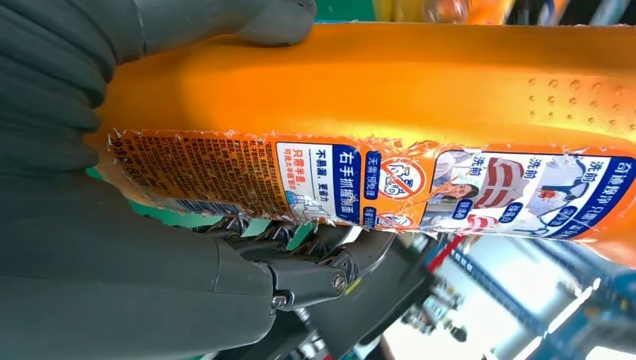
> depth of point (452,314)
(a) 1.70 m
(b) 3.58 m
b
